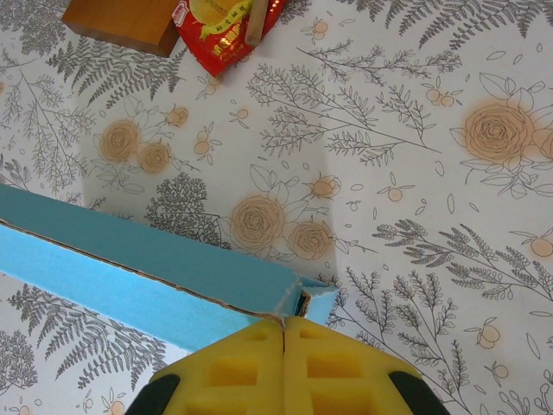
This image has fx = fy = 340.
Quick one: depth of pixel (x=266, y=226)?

24.4cm

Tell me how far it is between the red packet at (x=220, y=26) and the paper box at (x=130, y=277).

23.4cm

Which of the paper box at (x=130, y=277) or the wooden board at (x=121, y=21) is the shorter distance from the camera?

the paper box

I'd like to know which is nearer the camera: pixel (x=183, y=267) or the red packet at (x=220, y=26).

pixel (x=183, y=267)

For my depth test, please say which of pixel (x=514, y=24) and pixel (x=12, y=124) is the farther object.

pixel (x=12, y=124)

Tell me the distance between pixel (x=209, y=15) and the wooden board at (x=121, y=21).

9.1cm

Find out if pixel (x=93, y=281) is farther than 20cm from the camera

no

